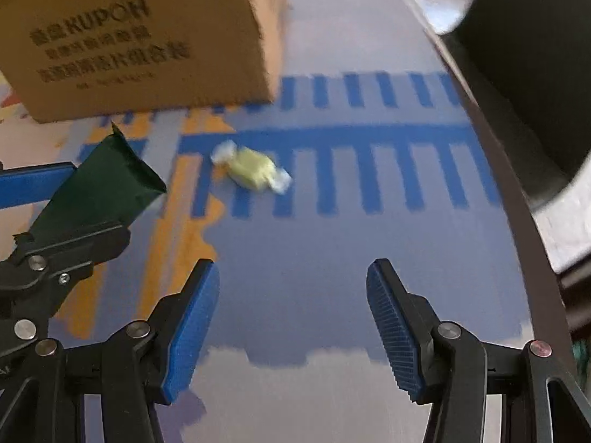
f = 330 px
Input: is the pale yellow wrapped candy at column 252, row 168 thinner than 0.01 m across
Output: no
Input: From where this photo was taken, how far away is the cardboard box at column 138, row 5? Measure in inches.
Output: roughly 6.0 in
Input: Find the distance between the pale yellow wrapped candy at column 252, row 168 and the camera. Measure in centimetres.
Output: roughly 17.7 cm
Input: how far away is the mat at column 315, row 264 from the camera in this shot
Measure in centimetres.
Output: roughly 15.4 cm
